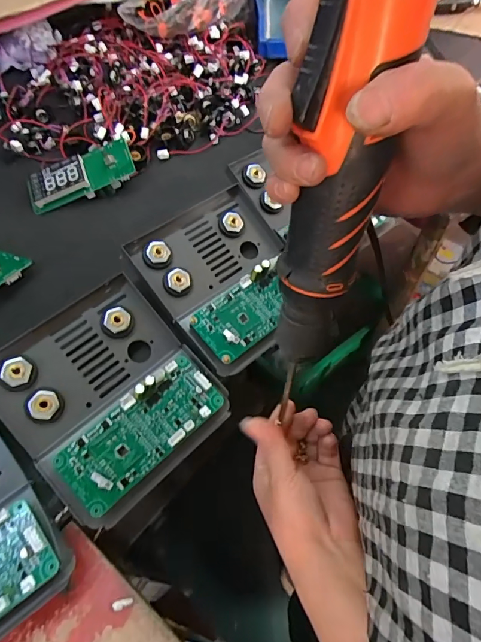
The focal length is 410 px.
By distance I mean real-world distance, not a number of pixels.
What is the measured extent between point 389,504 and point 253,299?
27.3cm

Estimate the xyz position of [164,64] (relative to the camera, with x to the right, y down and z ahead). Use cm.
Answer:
(-11.8, -39.8, 64.4)

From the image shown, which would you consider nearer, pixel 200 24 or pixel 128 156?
pixel 128 156

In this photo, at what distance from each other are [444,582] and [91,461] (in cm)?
27.4

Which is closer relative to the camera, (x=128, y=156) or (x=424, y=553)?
(x=424, y=553)

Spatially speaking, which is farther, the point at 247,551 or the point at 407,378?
the point at 247,551

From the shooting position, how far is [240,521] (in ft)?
3.328

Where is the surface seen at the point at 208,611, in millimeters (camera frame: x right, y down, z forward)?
(-68, 618, 882)

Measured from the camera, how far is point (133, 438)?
34.7 cm

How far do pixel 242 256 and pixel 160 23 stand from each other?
0.467m

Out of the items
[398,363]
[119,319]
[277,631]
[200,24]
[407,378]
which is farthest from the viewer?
[277,631]

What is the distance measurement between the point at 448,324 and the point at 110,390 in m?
0.290

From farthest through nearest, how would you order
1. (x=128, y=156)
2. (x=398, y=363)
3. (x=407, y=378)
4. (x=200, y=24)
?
(x=200, y=24)
(x=128, y=156)
(x=398, y=363)
(x=407, y=378)

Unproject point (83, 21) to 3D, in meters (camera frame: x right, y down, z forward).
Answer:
(-0.280, -0.534, 0.739)

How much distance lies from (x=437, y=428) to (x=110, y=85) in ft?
2.149

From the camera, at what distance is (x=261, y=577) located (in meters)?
0.948

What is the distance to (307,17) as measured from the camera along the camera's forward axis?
0.500 feet

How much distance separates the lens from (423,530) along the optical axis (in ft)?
0.493

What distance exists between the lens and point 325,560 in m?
0.265

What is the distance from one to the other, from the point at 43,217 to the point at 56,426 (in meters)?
0.292

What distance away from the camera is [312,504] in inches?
11.17

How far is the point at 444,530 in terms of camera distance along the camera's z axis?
0.465ft

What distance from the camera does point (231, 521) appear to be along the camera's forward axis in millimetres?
1010
